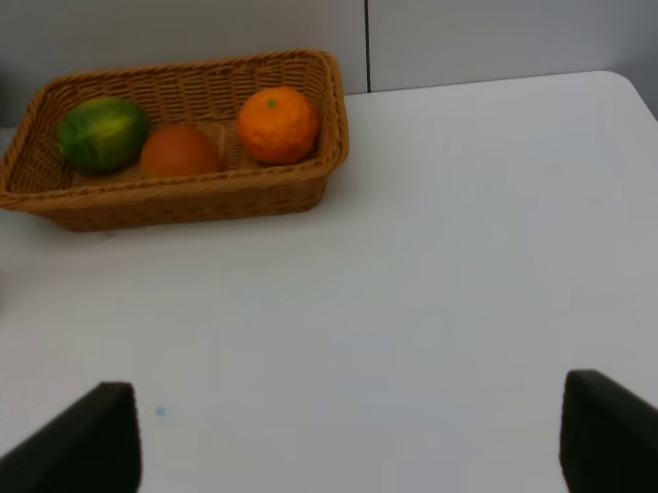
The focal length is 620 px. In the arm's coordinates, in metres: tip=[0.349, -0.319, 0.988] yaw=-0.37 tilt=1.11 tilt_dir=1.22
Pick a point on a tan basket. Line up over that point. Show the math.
Tan basket: pixel (176, 201)
Spot straight below the gripper: below the picture
Error right in the picture ≈ -0.145 m
Error up in the picture ≈ 0.328 m
Picture right, in the arm's axes = (cos(yaw), sin(yaw)) = (cos(-0.37), sin(-0.37)) = (0.932, -0.362)
Picture up, in the arm's axes = (-sin(yaw), cos(yaw)) = (0.362, 0.932)
Move = error right × picture right + error up × picture up = -0.145 × (0.932, -0.362) + 0.328 × (0.362, 0.932) = (-0.016, 0.358) m
Goal = tip + move = (0.349, -0.319) + (-0.016, 0.358) = (0.333, 0.039) m
Distance to move = √((-0.016)² + 0.358²) = 0.358 m
Lined up before the move (within 0.02 m)? 0.358 ≥ 0.02, so no
